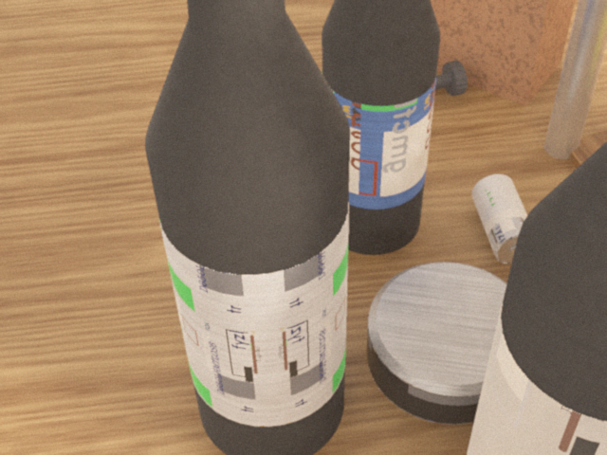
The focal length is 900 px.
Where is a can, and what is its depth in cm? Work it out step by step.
Position in the image: (434, 339)
Edges: (410, 414), (446, 262)
Size in the image = √((446 − 410)² + (414 − 262)²) = 156 px
Actual size ≈ 8.5 cm
Distance = focal length × actual size / size in the image = 900 × 8.5 / 156 = 49.0 cm
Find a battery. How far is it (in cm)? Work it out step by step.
Position in the image: (500, 213)
Edges: (484, 225), (525, 209)
Size in the image = √((525 − 484)² + (225 − 209)²) = 44 px
Actual size ≈ 2.5 cm
Distance = focal length × actual size / size in the image = 900 × 2.5 / 44 = 51.1 cm
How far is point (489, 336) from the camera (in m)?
0.451
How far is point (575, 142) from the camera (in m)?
0.578
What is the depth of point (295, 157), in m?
0.304
